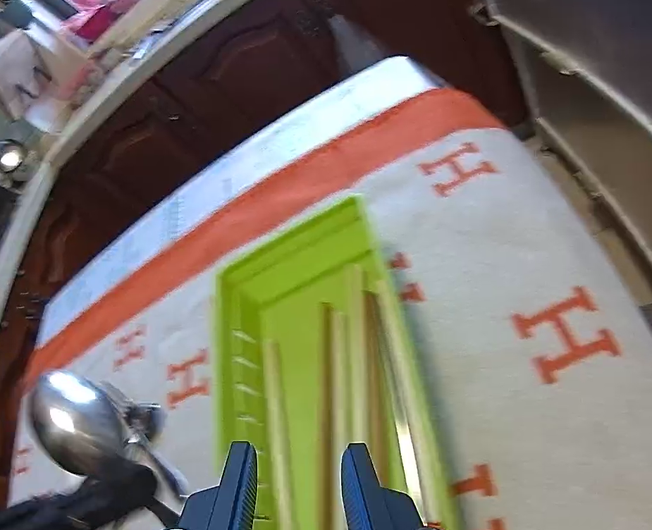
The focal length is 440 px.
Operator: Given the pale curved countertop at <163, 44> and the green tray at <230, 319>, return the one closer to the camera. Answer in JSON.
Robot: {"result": "green tray"}
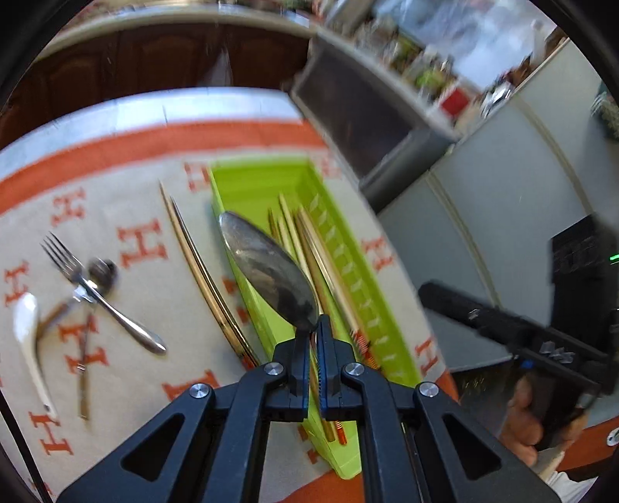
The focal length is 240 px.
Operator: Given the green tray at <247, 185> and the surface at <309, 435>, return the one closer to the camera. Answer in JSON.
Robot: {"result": "surface at <309, 435>"}
